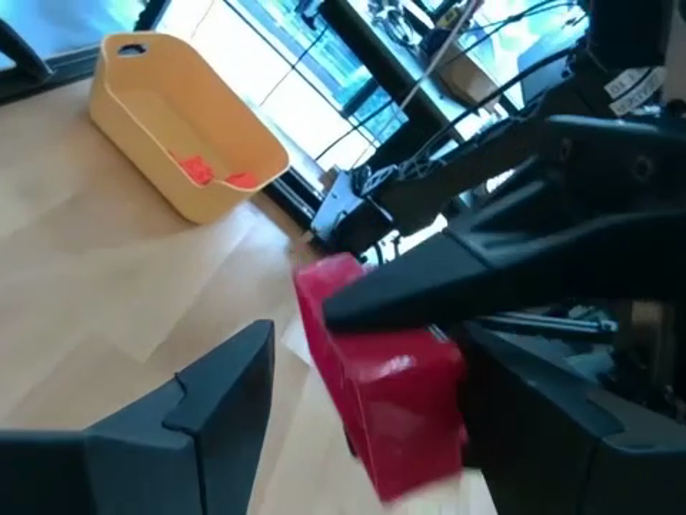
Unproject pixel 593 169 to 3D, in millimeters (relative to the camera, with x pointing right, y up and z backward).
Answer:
(61, 21, -116)

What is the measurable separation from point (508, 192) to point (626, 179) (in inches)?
1.11

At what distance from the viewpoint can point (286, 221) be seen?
618 mm

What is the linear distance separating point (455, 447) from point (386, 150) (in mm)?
918

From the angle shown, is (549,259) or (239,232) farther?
(239,232)

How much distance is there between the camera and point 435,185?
52.5 cm

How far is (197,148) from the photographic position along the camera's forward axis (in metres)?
0.541

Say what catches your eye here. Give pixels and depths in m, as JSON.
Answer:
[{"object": "red block", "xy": [382, 379], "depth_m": 0.091}]

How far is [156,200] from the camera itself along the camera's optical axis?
465 millimetres

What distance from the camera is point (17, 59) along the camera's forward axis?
0.404 m

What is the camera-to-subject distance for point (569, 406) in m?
0.068

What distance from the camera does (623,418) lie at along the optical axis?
65 mm

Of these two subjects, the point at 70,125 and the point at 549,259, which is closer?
the point at 549,259

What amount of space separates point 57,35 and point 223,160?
1.765 meters

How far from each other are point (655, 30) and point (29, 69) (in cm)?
48.4

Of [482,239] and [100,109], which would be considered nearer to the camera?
[482,239]

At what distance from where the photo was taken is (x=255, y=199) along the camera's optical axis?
592 mm

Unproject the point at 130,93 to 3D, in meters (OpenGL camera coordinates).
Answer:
(-0.239, 0.184, -0.505)
